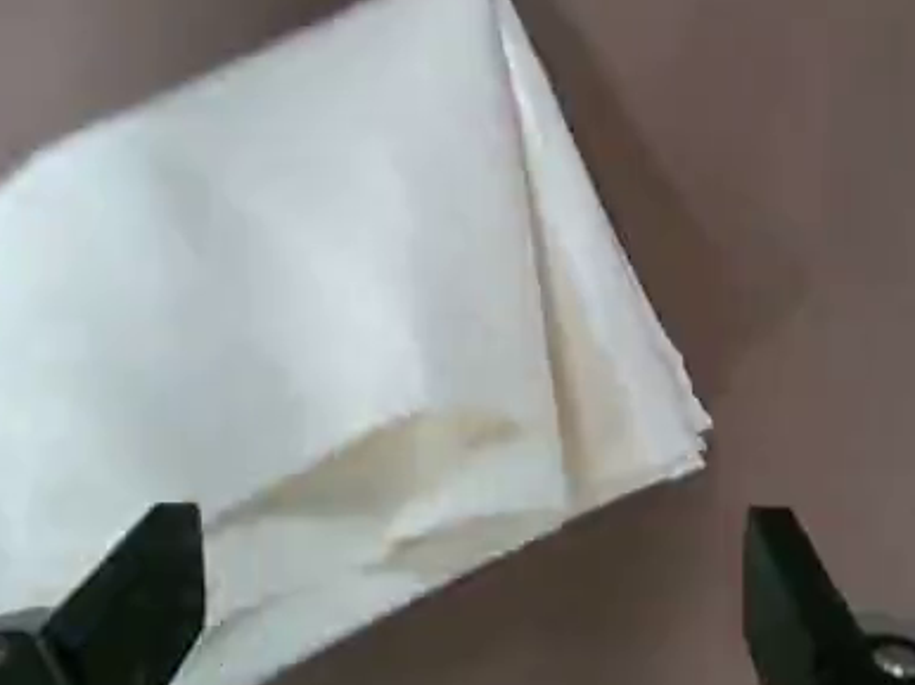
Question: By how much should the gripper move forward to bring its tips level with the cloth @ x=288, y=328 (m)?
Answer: 0.140 m

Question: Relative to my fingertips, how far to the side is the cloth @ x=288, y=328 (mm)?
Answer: left: 71 mm

